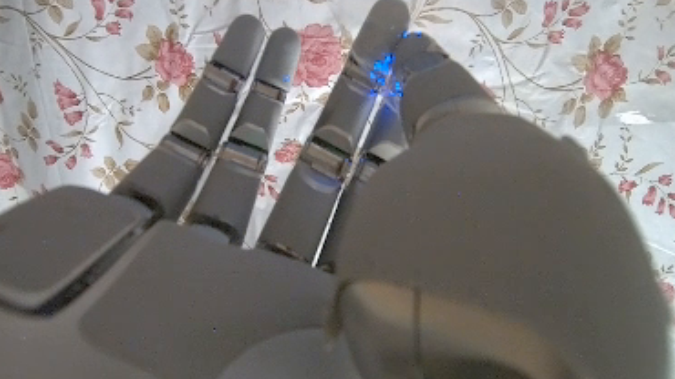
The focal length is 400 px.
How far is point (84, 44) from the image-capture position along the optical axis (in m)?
0.513

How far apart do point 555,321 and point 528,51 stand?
585 mm

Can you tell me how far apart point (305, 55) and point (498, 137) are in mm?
508

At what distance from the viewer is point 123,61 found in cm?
53.6

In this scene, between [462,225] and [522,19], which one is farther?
[522,19]

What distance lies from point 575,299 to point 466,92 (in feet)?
0.200

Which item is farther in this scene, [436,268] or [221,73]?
[221,73]

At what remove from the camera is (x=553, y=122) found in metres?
0.580

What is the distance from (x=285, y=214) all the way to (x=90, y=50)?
1.793 ft

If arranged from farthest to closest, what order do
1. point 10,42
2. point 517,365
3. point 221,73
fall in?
point 10,42
point 221,73
point 517,365

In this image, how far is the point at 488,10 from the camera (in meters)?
0.529

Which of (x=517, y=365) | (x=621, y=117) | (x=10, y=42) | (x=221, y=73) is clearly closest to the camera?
(x=517, y=365)

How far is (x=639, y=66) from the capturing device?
556 millimetres

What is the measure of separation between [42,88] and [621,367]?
663 millimetres

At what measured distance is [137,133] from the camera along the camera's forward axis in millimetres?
583

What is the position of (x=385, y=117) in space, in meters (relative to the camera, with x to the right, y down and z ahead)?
(0.016, -0.022, 0.133)

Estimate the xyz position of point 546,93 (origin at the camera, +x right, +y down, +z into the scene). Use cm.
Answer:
(28.5, -12.4, 56.8)

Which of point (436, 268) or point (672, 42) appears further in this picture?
point (672, 42)

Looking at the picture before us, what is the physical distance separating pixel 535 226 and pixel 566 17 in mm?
591

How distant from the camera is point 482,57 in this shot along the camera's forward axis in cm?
55.3

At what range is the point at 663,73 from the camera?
560 millimetres

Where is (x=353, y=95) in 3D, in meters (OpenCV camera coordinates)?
(0.005, -0.029, 0.132)

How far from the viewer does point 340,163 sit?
13.0cm
